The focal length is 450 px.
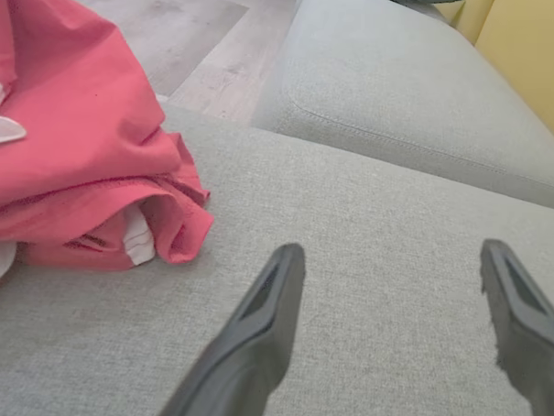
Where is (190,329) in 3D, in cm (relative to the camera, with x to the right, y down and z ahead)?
(-4.2, 6.2, 24.2)

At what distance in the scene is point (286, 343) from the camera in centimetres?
8.8

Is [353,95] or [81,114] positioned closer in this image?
[81,114]

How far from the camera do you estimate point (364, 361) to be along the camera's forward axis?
23.8cm

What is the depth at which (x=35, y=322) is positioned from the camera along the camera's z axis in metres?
0.235

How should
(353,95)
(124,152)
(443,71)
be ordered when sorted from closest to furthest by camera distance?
(124,152)
(353,95)
(443,71)

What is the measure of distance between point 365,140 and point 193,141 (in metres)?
0.284

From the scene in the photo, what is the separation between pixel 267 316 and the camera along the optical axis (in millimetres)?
84

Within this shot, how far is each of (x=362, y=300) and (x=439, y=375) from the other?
6.4cm

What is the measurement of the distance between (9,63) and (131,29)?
59.83 inches

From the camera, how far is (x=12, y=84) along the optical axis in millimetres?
284

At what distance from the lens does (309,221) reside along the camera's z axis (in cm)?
33.3

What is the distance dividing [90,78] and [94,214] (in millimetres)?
94

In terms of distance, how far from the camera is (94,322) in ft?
0.785

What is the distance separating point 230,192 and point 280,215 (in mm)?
42

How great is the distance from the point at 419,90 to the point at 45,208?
614mm

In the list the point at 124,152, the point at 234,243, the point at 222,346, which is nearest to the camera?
the point at 222,346

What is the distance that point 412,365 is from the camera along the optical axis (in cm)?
23.9

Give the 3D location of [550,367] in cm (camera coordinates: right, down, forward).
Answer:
(4.3, 2.6, 6.3)

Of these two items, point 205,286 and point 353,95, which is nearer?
point 205,286

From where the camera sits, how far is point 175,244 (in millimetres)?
271

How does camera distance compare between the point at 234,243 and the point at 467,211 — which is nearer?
the point at 234,243

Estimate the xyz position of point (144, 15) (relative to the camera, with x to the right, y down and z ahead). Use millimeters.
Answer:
(-481, -720, 1836)
